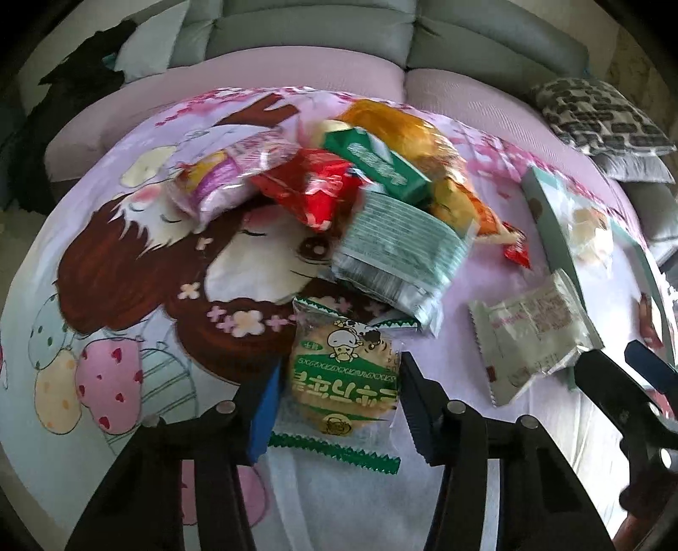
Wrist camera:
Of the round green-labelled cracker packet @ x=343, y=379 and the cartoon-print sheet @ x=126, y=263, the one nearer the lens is the round green-labelled cracker packet.
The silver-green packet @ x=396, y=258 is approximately 2.3 inches in width.
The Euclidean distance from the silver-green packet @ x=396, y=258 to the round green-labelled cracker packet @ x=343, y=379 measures 2.5 inches.
